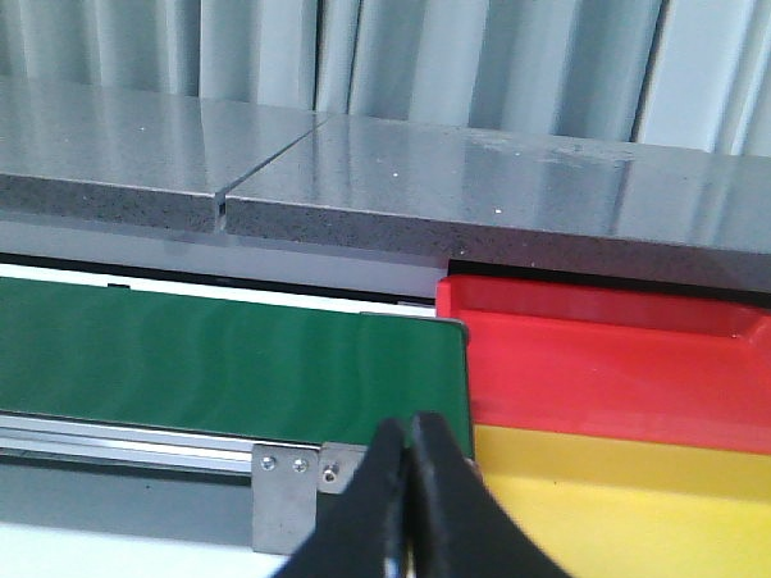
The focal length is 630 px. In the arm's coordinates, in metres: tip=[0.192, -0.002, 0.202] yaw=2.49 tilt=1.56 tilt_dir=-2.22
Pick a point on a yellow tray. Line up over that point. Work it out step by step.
Yellow tray: at (667, 528)
Where the gripper would land: below the image
Gap right in the image ≈ 0.160 m
Gap up in the image ≈ 0.201 m
Image right, in the arm's axes = (cos(yaw), sin(yaw)) = (cos(2.49), sin(2.49)) = (-0.795, 0.606)
Image up, in the arm's axes = (-sin(yaw), cos(yaw)) = (-0.606, -0.795)
Move = gap right × image right + gap up × image up = 0.160 × (-0.795, 0.606) + 0.201 × (-0.606, -0.795) = (-0.249, -0.063) m
Target = tip + move = (0.192, -0.002) + (-0.249, -0.063) = (-0.057, -0.065) m
Distance to move = √((-0.249)² + (-0.063)²) = 0.257 m
Lined up before the move (within 0.02 m)? 0.257 ≥ 0.02, so no
